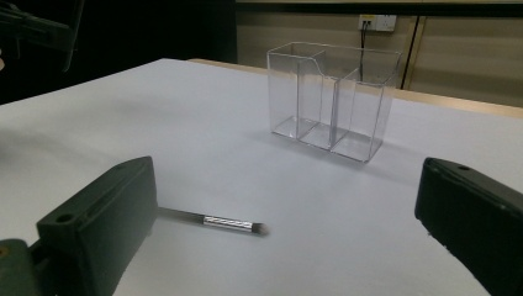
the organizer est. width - 0.129 m
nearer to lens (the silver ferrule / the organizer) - the silver ferrule
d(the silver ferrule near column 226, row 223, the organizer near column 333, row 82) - 0.164 m
